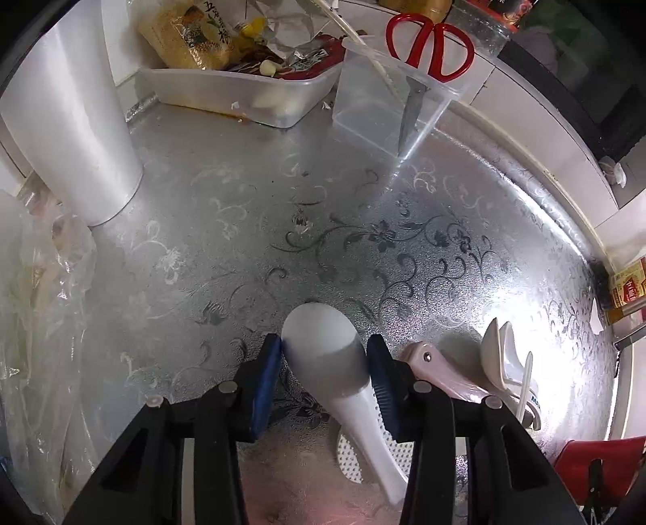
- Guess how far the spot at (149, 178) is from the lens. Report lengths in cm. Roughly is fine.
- Somewhere near 16 cm.
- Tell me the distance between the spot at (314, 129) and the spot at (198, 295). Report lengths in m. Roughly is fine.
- It's about 0.18 m.
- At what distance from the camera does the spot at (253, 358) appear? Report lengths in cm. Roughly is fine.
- Estimated at 13 cm.
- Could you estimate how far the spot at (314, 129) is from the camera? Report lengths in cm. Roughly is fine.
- The spot at (314, 129) sits about 20 cm away.
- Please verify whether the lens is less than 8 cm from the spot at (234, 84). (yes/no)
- No.
